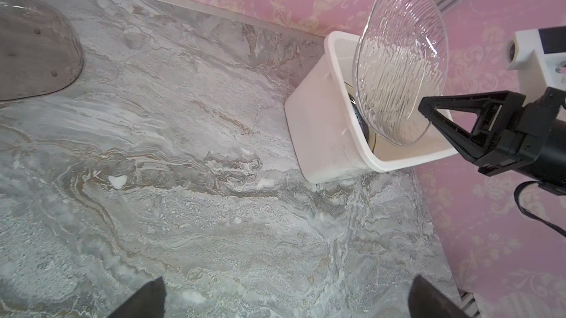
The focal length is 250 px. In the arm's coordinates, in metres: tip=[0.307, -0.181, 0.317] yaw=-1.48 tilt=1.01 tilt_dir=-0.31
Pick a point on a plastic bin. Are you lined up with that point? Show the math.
Plastic bin: at (333, 151)
Spot straight below the gripper: (158, 279)
Gap right in the image ~ 0.220 m
Gap up in the image ~ 0.179 m
Image right, in the arm's axes = (cos(yaw), sin(yaw)) = (cos(-1.48), sin(-1.48)) = (0.091, -0.996)
Image up, in the arm's axes = (-sin(yaw), cos(yaw)) = (0.996, 0.091)
Move = gap right * image right + gap up * image up = 0.220 * (0.091, -0.996) + 0.179 * (0.996, 0.091) = (0.198, -0.203) m
Goal = tip + move = (0.307, -0.181) + (0.198, -0.203) = (0.505, -0.384) m
Distance to move = sqrt(0.198**2 + (-0.203)**2) = 0.284 m
Lined up (within 0.02 m)? 0.284 >= 0.02, so no
